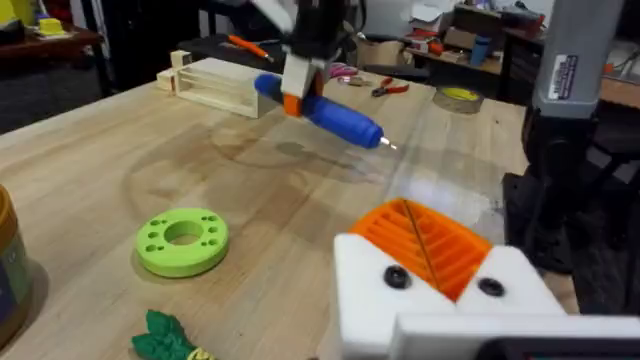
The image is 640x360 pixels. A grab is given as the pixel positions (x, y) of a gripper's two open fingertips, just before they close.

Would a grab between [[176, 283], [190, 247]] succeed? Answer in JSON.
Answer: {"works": true}

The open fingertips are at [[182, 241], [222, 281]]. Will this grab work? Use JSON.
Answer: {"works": true}

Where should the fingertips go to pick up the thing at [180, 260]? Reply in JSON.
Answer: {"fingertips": [[157, 295], [187, 241]]}

